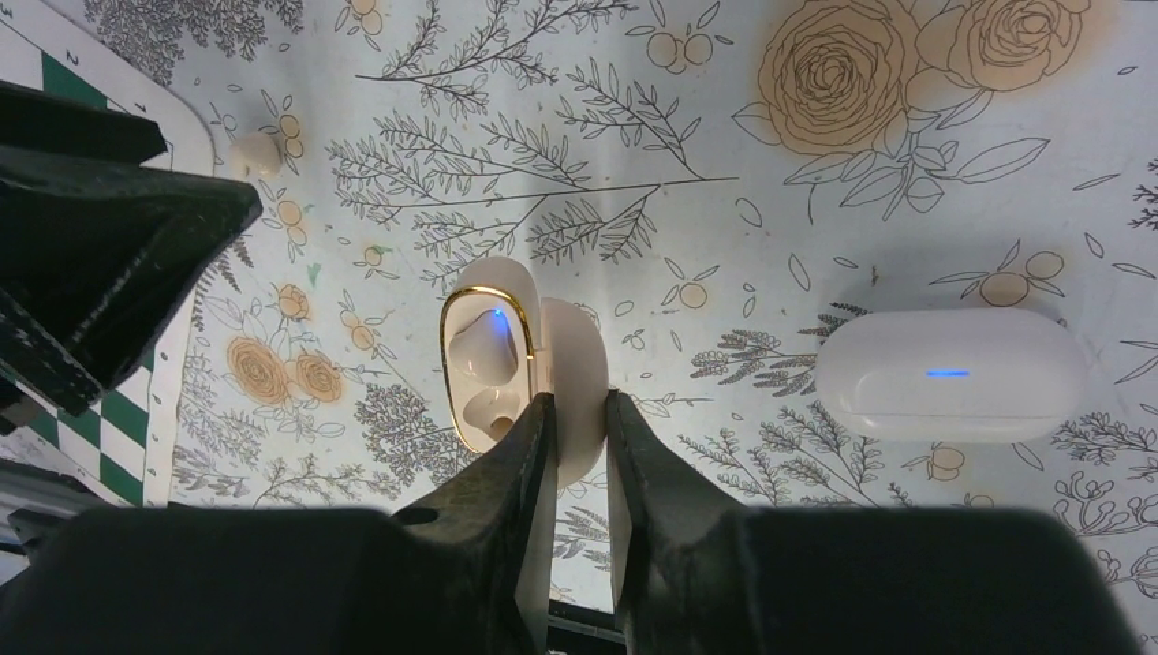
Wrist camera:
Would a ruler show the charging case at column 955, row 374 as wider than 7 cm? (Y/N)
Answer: N
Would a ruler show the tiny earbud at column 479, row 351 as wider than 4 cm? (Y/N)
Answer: N
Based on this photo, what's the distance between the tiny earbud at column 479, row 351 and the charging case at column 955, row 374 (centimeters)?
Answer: roughly 12.6 cm
